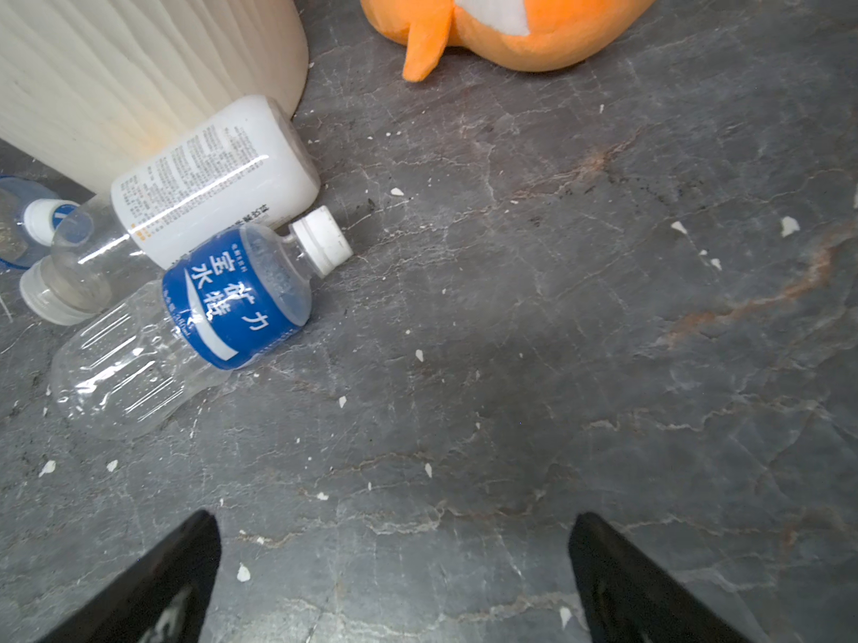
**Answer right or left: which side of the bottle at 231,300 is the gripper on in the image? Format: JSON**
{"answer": "right"}

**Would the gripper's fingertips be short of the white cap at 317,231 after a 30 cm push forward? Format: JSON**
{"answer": false}

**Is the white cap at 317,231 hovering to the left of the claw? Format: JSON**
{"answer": true}

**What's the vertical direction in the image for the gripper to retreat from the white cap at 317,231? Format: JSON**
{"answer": "down"}

